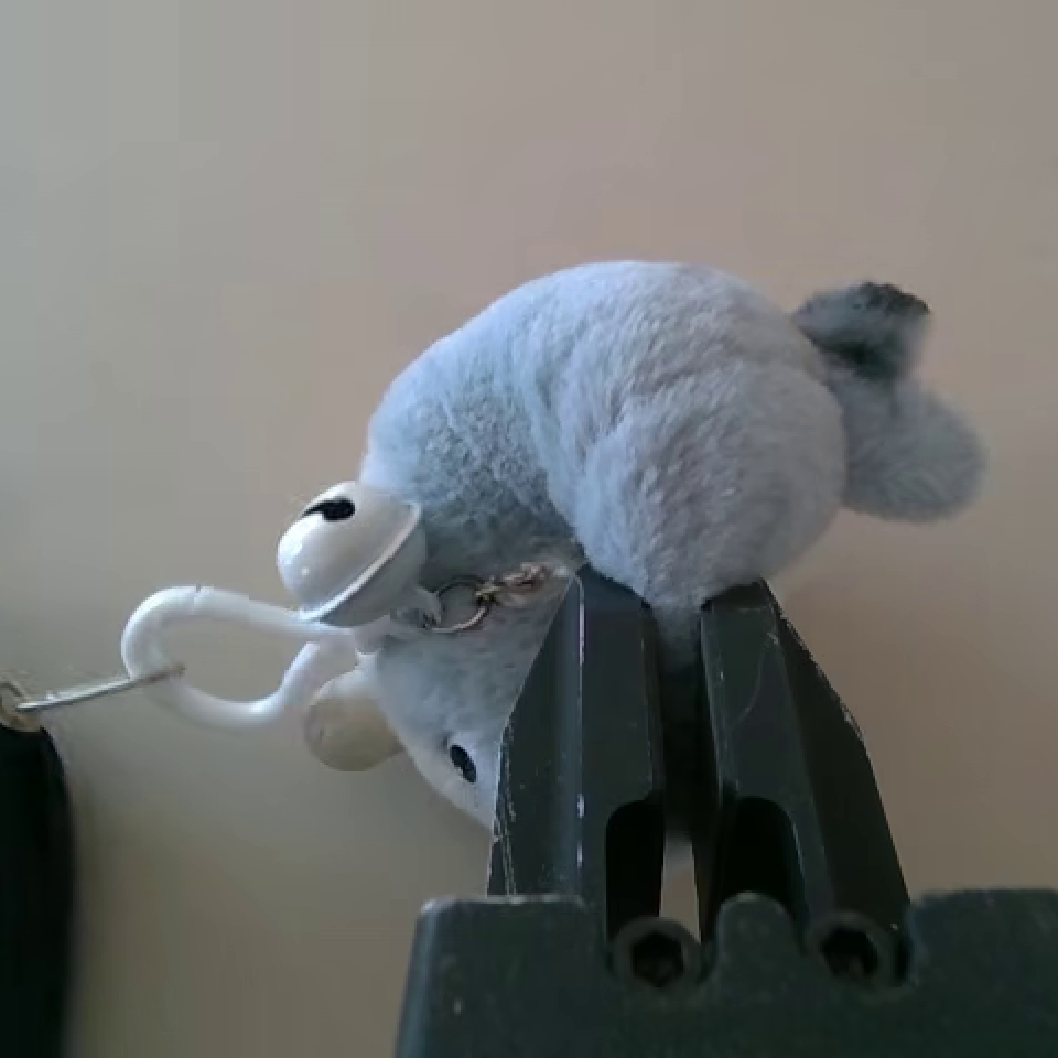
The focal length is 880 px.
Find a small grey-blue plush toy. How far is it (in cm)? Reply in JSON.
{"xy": [649, 424], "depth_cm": 11.4}
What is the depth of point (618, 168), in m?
0.23
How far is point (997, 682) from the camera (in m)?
0.16
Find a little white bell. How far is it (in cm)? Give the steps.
Pixel: (353, 549)
Edge pixels: (278, 567), (424, 543)
Size in pixels = sqrt((424 - 278)^2 + (567 - 543)^2) = 148 px
True size: about 2.1 cm
Distance from the camera = focal length * true size / size in pixels = 880 * 2.1 / 148 = 12.5 cm
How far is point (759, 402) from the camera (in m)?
0.12
